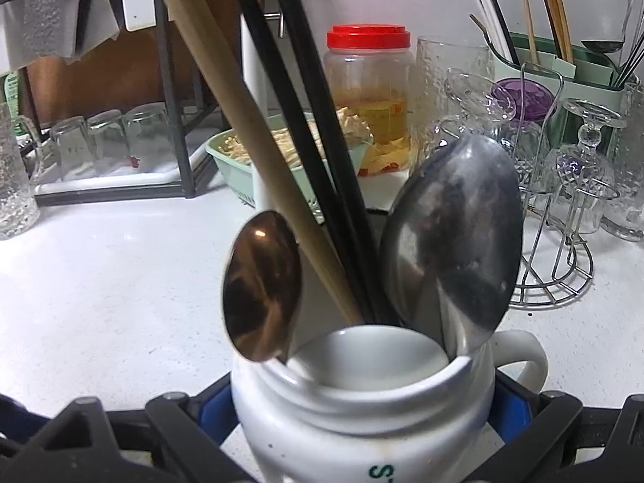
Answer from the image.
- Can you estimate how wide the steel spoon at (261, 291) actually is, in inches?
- 0.6 in
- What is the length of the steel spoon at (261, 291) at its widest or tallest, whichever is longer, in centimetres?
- 2.9 cm
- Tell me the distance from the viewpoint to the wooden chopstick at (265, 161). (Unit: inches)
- 2.9 in
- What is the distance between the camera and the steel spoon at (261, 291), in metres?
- 0.073 m
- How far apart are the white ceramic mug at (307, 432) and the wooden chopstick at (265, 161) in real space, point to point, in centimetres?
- 5.7 cm
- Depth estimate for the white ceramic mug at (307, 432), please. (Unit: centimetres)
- 8.3 cm
